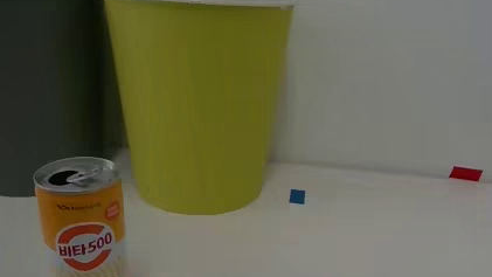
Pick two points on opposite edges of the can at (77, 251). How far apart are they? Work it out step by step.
Physical span ≈ 4.6 cm
Edges: (50, 254), (124, 246)
Span in the image = sqrt((124 - 50)^2 + (254 - 246)^2) = 74 px
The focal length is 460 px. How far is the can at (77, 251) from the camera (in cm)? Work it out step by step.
Distance = focal length * physical span / span in the image = 460 * 4.6 / 74 = 28.6 cm
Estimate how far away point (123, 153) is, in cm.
65.8
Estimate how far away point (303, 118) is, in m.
0.653
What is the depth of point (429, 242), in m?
0.518
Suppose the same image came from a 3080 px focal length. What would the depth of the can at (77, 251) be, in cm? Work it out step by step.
Distance = focal length * physical span / span in the image = 3080 * 4.6 / 74 = 191.5 cm
